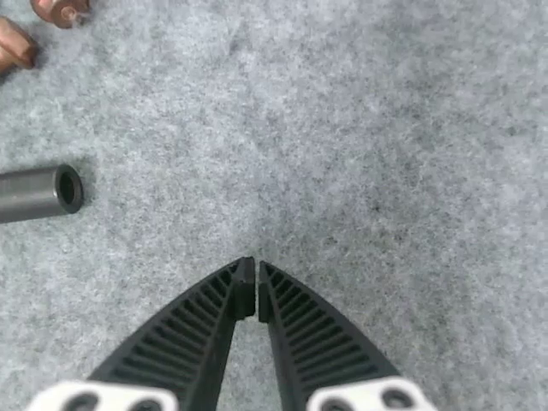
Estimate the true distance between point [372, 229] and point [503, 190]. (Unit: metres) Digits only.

0.050

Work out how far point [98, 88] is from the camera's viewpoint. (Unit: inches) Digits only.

5.9

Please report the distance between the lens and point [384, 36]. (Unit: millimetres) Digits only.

149

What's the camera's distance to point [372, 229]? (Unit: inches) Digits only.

5.5

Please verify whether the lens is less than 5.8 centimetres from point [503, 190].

Nope

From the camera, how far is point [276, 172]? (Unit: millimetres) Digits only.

144

